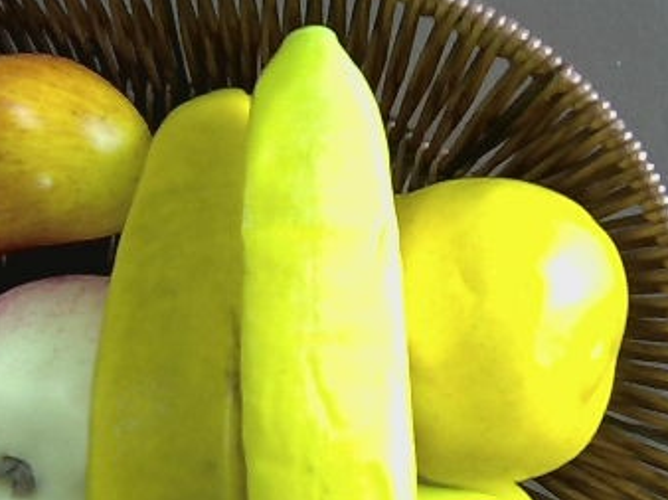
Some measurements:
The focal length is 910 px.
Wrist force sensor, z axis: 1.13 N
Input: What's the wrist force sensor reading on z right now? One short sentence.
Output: The wrist force sensor reads 1.13 N on z.
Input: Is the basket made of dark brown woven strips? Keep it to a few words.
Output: Yes, dark brown wicker.
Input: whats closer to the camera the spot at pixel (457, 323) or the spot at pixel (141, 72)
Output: The spot at pixel (457, 323).
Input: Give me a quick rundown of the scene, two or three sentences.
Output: A brown wicker basket holds several pieces of fruit, seen close up. Two long yellow banana-like fruits lie side by side in the middle, with a rounded yellow fruit to their right. On the left are a red-and-yellow fruit and a pale one with a pinkish edge, both cut off by the frame.
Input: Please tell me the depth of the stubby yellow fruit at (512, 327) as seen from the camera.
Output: ~20.3 centimetres.
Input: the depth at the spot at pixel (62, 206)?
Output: ~24.0 centimetres.
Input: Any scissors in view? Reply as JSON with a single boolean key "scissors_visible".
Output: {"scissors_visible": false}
